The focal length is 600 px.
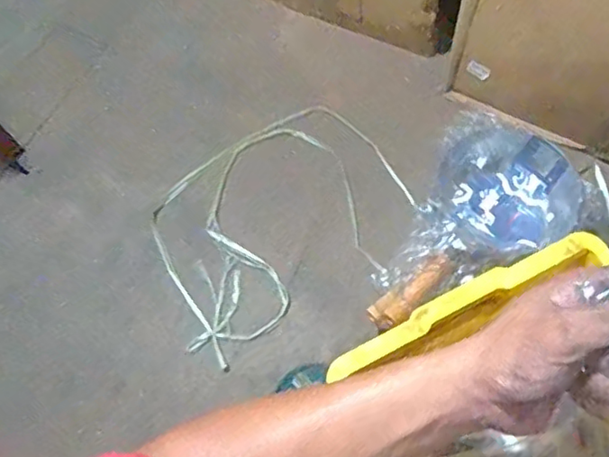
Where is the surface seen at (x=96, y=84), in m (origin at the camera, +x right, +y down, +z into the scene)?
(-0.444, -0.309, 1.329)

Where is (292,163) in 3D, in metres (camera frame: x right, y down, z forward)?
(-0.022, -0.121, 1.131)

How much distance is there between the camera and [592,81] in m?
0.983

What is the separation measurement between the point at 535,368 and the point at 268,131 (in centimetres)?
92.1

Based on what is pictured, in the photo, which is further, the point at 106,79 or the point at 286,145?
the point at 106,79

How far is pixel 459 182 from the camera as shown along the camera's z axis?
1.023 m

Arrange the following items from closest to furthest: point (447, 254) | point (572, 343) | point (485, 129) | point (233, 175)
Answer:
point (572, 343)
point (447, 254)
point (485, 129)
point (233, 175)

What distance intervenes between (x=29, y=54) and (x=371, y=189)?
0.731 meters

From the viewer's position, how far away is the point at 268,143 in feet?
3.793

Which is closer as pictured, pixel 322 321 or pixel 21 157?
pixel 322 321

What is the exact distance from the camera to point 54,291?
43.48 inches

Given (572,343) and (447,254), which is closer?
(572,343)

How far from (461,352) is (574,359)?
64 mm

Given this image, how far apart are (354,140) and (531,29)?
1.172ft

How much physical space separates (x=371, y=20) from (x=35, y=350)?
86.9 cm

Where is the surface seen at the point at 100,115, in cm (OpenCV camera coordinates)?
(-43.9, -24.3, 133.4)

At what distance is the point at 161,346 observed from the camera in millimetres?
1033

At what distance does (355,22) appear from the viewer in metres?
1.220

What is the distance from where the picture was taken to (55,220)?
120.1 centimetres

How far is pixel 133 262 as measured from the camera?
109.7cm

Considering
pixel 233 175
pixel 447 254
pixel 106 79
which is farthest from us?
pixel 106 79

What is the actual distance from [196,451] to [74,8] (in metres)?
1.090

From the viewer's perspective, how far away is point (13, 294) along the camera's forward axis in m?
1.106
